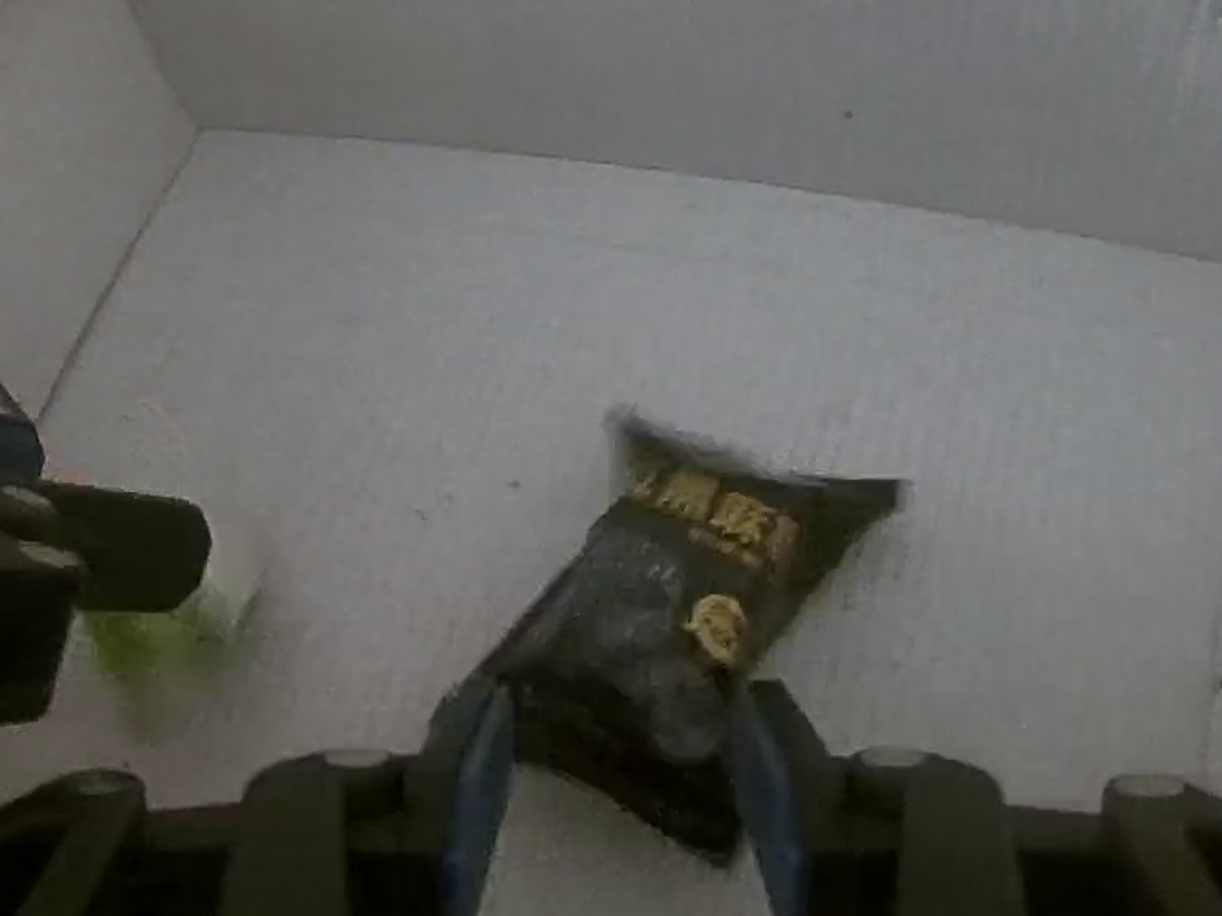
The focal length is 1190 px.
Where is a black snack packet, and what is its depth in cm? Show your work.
Position in the image: (628, 665)
Edge pixels: (592, 787), (749, 461)
Size in the image = sqrt((749 - 592)^2 + (787 - 461)^2) = 362 px
Actual size: about 6.0 cm
Depth = focal length * actual size / size in the image = 1190 * 6.0 / 362 = 19.7 cm
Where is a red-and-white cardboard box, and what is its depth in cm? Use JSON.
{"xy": [327, 139], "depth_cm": 29.5}
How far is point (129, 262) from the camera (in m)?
0.287
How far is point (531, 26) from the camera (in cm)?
24.4
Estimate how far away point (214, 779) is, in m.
0.214
